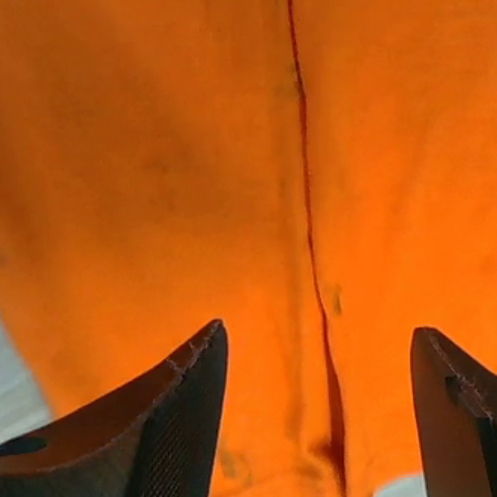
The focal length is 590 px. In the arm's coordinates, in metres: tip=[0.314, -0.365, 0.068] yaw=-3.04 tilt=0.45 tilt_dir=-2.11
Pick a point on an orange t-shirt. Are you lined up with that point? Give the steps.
Orange t-shirt: at (313, 125)
Where the gripper would land: (278, 243)
Error right in the picture ≈ 0.011 m
Error up in the picture ≈ 0.039 m
Picture right, in the arm's axes = (cos(yaw), sin(yaw)) = (cos(-3.04), sin(-3.04)) = (-0.995, -0.101)
Picture up, in the arm's axes = (-sin(yaw), cos(yaw)) = (0.101, -0.995)
Move = error right * picture right + error up * picture up = 0.011 * (-0.995, -0.101) + 0.039 * (0.101, -0.995) = (-0.007, -0.040) m
Goal = tip + move = (0.314, -0.365) + (-0.007, -0.040) = (0.307, -0.405) m
Distance to move = sqrt((-0.007)^2 + (-0.040)^2) = 0.041 m
Lined up (within 0.02 m)? 0.041 >= 0.02, so no
